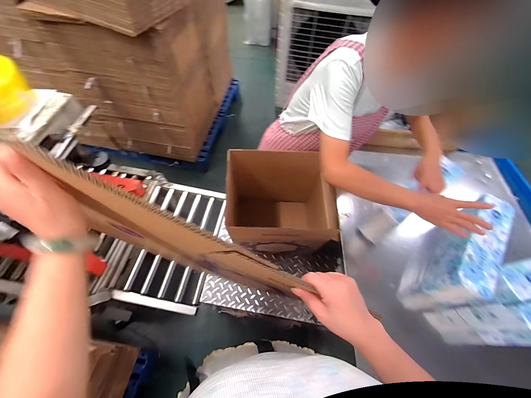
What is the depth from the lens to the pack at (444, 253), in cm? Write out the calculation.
Opposite edges: (401, 303), (512, 207)
Real span across the view ≈ 49.9 cm
Span in pixels = sqrt((512 - 401)^2 + (303 - 207)^2) = 147 px
Focal length ≈ 230 px
Distance = focal length * real span / span in pixels = 230 * 49.9 / 147 = 78.1 cm
